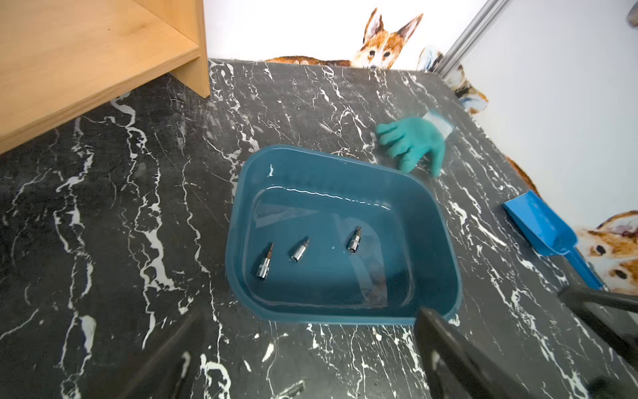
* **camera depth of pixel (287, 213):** 28cm
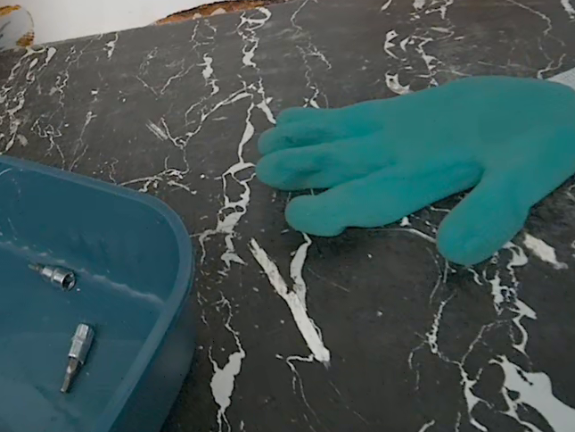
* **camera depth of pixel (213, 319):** 32cm
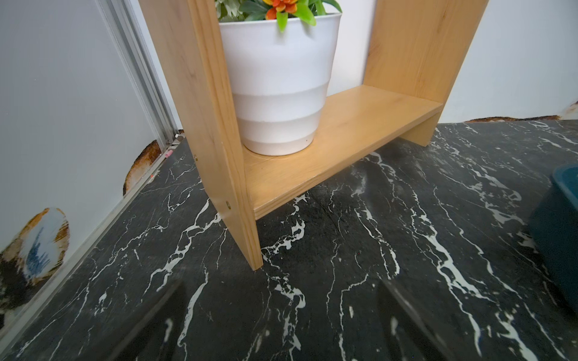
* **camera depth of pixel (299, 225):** 25cm
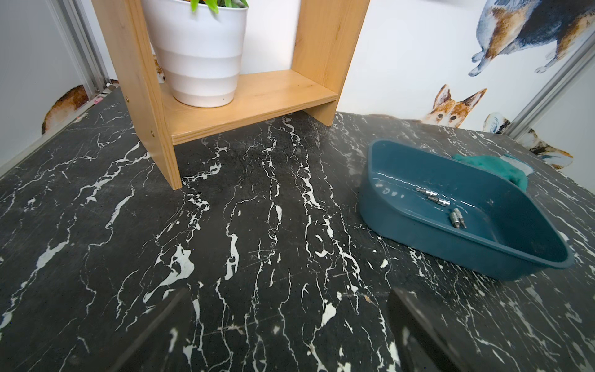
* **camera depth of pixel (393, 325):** 9cm
